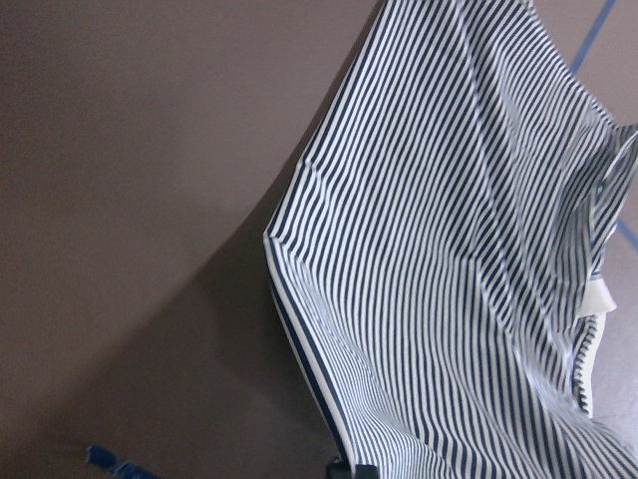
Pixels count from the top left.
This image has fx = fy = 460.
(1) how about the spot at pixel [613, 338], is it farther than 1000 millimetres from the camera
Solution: no
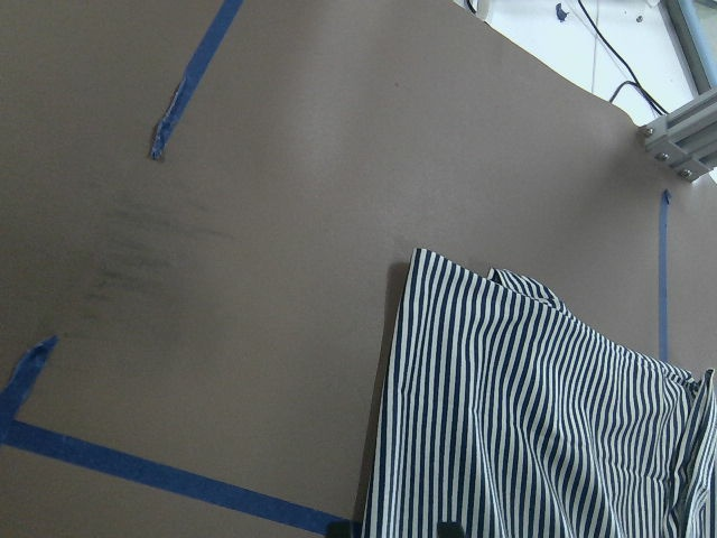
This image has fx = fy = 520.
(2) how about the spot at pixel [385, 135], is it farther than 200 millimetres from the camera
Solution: yes
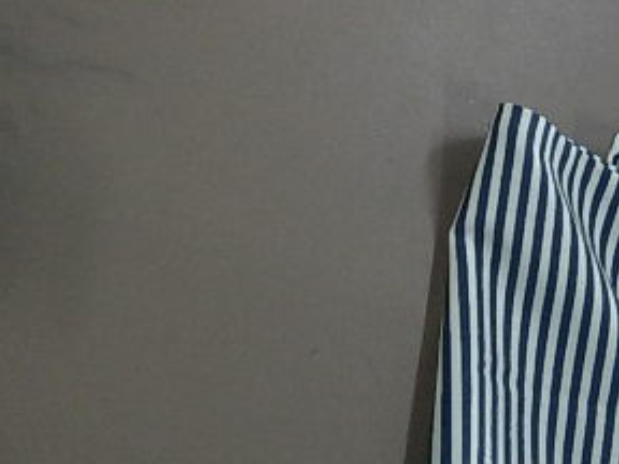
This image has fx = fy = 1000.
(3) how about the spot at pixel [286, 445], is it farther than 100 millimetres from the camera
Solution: yes
